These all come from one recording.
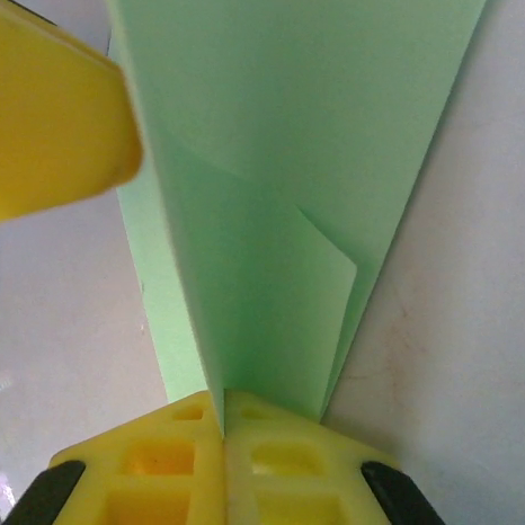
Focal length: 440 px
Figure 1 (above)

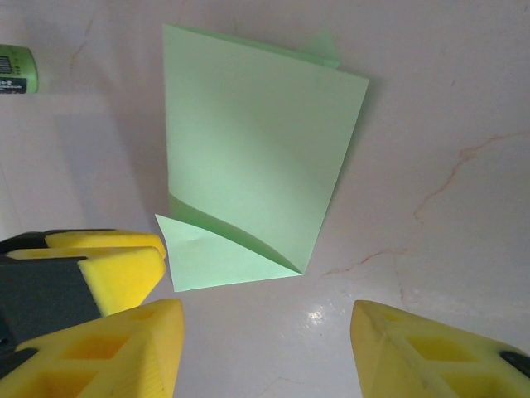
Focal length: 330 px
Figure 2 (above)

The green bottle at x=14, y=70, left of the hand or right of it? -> left
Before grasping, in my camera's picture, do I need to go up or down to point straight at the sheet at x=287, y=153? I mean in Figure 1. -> up
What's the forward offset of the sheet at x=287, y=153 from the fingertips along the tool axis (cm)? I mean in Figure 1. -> 1.1
